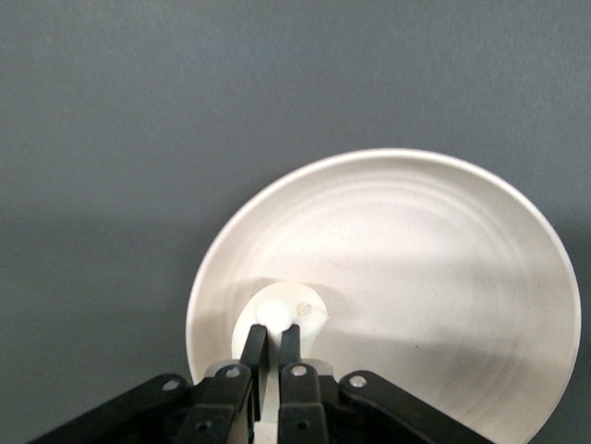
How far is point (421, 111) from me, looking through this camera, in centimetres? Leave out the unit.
17.9

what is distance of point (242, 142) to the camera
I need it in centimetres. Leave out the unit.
18.5

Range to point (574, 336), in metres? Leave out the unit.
0.180

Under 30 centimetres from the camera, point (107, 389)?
Yes

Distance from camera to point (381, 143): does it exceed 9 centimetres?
Yes

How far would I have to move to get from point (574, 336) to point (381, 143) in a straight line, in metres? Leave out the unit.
0.138

